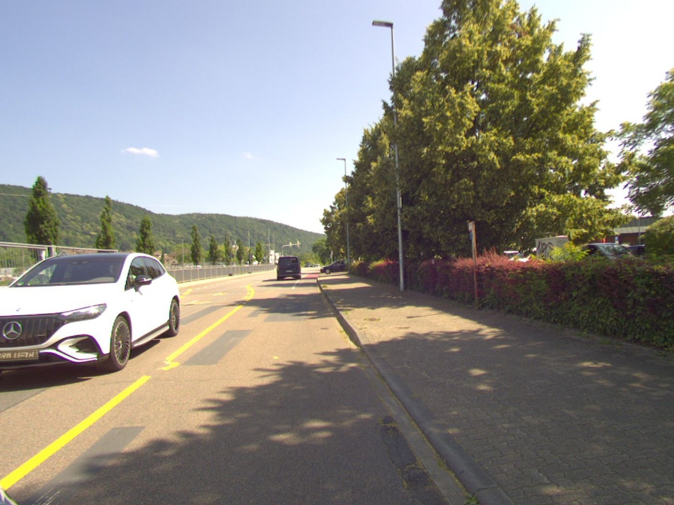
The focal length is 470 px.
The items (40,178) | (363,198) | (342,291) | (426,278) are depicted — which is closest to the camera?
(426,278)

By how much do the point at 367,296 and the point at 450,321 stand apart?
749 centimetres

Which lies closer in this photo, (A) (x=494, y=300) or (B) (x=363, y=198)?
(A) (x=494, y=300)

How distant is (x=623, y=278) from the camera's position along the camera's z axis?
628cm

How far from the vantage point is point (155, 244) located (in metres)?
38.9

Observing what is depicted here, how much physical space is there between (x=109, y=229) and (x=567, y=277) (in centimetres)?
3082

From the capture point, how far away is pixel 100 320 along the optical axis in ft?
21.0

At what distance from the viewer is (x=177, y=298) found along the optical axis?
32.6 ft

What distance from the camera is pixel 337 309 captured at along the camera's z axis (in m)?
13.6

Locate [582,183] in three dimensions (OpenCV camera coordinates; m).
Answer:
(8.93, -2.44, 16.76)

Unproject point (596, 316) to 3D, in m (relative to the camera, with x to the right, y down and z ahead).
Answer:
(3.90, 0.94, 6.94)

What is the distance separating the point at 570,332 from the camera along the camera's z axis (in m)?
7.14

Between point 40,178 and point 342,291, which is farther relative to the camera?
point 40,178

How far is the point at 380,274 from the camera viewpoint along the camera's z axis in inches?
963

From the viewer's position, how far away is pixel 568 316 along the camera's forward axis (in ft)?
25.2

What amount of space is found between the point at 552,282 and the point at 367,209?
67.4ft

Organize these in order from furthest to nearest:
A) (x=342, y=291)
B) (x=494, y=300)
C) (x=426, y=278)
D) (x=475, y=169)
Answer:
(x=342, y=291)
(x=426, y=278)
(x=475, y=169)
(x=494, y=300)

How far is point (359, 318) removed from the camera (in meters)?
10.6

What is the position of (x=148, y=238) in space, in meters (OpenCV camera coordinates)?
(-15.06, -1.10, 38.66)

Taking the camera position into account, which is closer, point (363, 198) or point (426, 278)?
point (426, 278)

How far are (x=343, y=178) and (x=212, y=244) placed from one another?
31.4 metres

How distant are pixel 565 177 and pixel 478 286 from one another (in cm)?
718

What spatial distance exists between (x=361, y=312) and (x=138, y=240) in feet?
103
